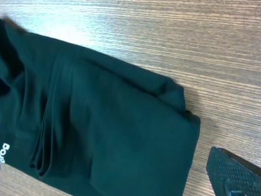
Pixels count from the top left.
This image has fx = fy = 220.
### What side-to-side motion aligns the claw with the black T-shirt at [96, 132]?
left 1.4 centimeters

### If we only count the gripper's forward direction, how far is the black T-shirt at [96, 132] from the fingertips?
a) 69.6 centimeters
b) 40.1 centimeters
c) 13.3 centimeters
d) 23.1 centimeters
c

